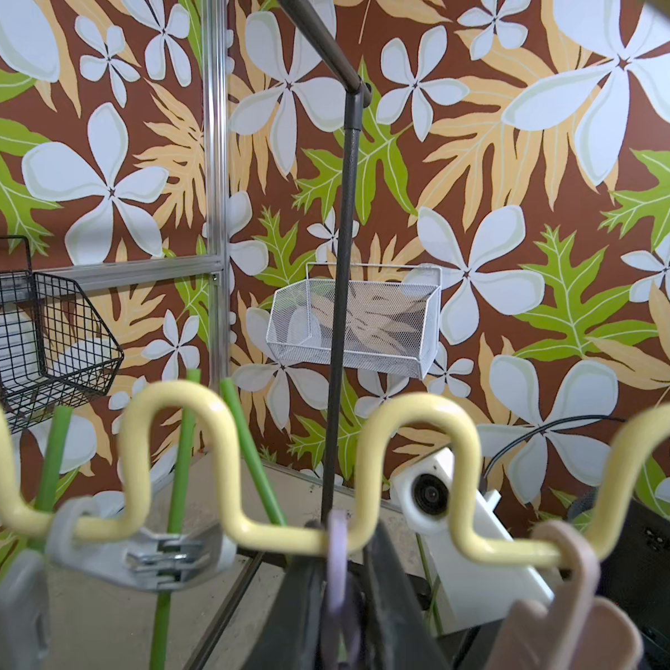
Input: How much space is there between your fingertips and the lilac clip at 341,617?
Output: 2.2 cm from the fingertips.
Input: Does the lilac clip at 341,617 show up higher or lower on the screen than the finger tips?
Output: The lilac clip at 341,617 is lower in the photo.
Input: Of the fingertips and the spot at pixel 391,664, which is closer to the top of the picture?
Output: The fingertips are nearer the top of the picture than the spot at pixel 391,664.
